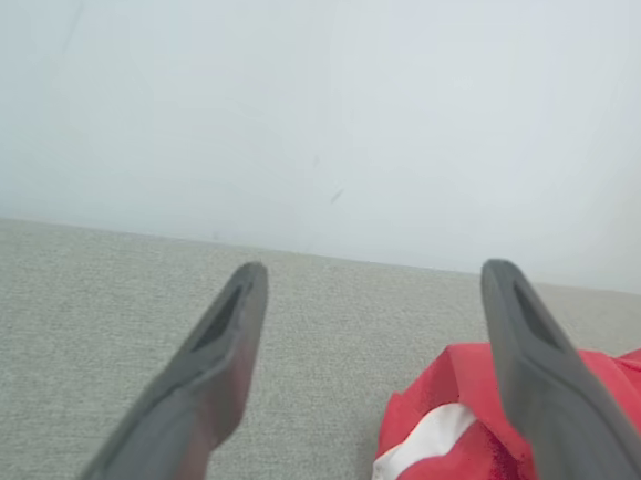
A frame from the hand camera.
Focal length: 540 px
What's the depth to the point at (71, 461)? 0.220 m
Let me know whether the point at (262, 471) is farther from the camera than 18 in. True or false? false
